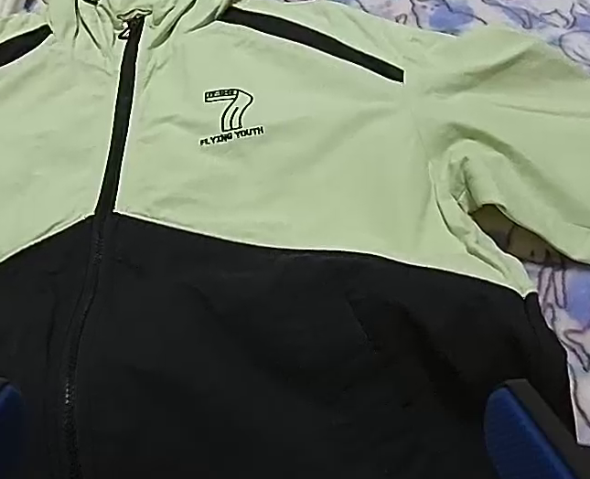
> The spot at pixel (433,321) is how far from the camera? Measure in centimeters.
29 cm, roughly.
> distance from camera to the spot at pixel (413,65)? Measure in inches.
Estimated at 18 in.
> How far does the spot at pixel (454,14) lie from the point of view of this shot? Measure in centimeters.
Estimated at 51 cm.
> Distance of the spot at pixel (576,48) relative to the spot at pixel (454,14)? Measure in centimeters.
Just about 13 cm.
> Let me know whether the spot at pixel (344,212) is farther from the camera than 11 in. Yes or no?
yes
